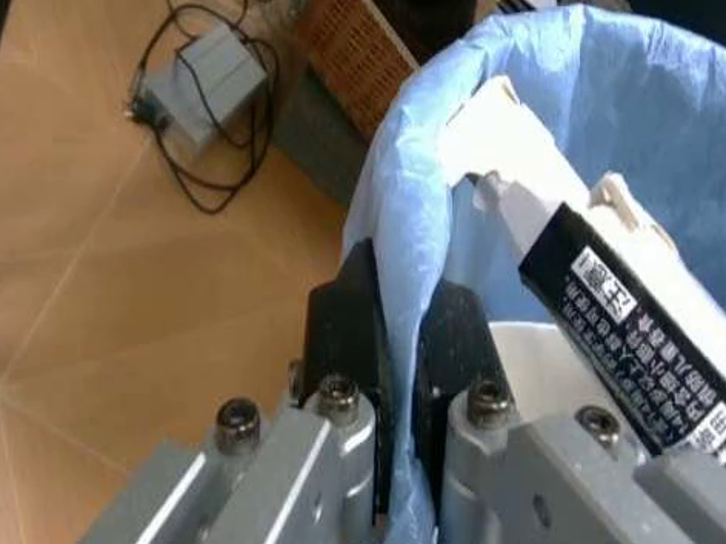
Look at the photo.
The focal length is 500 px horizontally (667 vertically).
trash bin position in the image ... (717, 132)
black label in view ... Yes
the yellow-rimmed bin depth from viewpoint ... No yellow-rimmed bin in this image
